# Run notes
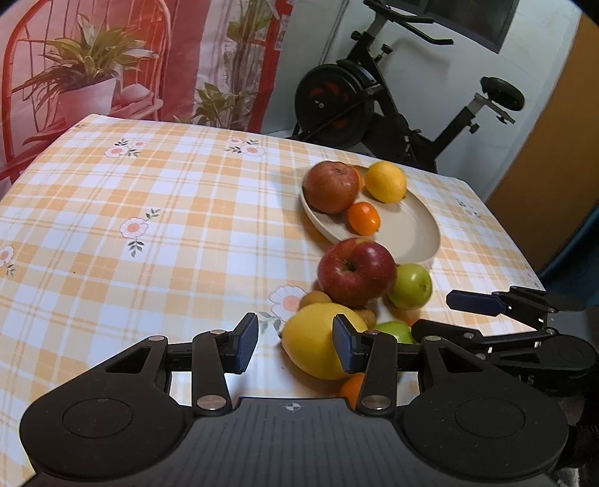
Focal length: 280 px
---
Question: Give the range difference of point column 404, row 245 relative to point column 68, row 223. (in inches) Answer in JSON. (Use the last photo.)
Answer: {"result_in": 4.2}

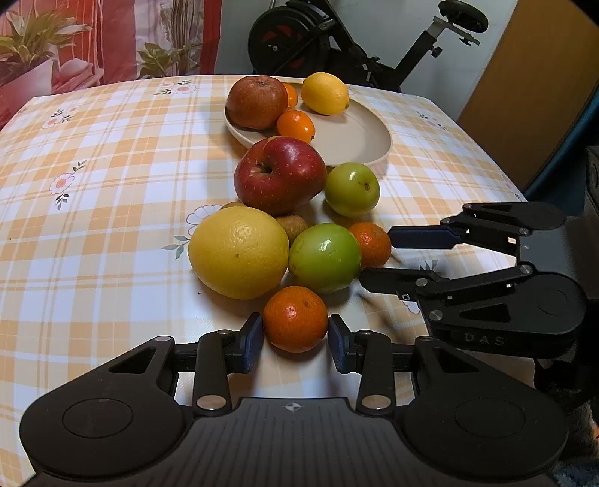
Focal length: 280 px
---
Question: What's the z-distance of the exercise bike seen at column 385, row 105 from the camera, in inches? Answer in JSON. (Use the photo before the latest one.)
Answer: {"result_in": 43.9}

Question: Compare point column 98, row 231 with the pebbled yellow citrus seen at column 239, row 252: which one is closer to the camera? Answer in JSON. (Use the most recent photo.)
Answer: {"result": "pebbled yellow citrus seen at column 239, row 252"}

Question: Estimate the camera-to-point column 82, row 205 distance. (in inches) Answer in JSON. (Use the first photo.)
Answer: {"result_in": 10.0}

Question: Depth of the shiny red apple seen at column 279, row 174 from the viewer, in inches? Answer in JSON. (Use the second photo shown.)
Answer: {"result_in": 7.3}

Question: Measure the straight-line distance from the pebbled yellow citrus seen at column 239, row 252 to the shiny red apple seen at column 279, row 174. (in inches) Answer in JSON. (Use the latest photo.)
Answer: {"result_in": 2.7}

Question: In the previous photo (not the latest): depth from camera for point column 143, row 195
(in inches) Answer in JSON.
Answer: {"result_in": 11.4}

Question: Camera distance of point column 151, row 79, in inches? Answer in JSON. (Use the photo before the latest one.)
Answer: {"result_in": 20.3}

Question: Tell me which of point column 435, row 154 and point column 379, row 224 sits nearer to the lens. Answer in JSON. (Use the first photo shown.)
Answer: {"result": "point column 379, row 224"}

